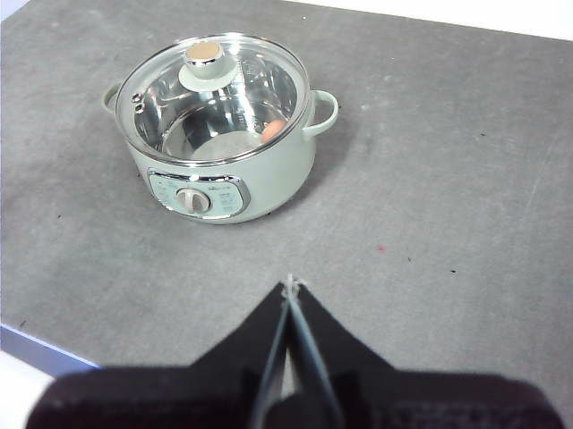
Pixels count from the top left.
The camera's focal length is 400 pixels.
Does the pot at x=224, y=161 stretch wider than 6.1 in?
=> yes
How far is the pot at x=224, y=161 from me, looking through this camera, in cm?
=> about 44.0 cm
